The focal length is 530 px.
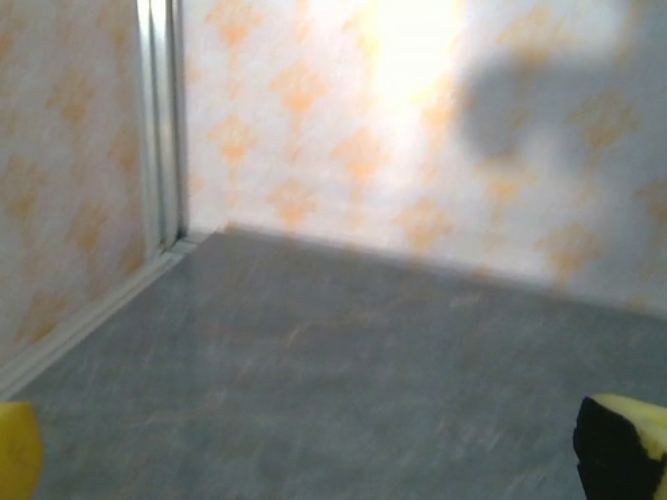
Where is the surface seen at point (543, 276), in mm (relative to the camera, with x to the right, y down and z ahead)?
(210, 26, 542)

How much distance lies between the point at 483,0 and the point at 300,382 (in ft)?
1.175

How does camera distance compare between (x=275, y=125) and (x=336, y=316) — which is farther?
(x=275, y=125)

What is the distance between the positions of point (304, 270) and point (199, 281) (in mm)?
101

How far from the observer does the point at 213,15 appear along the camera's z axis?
52.5 centimetres

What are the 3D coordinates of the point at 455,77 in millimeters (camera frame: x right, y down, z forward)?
(113, -161, 491)

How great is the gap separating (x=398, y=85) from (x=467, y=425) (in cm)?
31.5

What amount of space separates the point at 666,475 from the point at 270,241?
51.2cm

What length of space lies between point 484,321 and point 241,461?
24.7 centimetres

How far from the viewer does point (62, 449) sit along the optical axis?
0.299m

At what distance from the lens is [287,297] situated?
46.9 centimetres

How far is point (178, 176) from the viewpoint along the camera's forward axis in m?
0.594

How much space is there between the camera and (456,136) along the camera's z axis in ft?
1.680

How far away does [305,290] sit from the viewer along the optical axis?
48.4cm

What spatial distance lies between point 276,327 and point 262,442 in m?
0.122

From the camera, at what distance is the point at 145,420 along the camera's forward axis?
0.326 metres

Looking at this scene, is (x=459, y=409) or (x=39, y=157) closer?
(x=459, y=409)

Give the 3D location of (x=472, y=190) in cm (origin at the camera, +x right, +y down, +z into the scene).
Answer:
(13.7, -5.9, 52.8)

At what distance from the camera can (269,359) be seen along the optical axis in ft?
1.280

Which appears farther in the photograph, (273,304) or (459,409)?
(273,304)

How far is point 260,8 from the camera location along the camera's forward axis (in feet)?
1.673

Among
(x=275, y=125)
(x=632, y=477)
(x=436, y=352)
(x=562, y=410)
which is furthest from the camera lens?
(x=275, y=125)

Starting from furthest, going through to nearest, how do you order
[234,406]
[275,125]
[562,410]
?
[275,125] > [562,410] > [234,406]
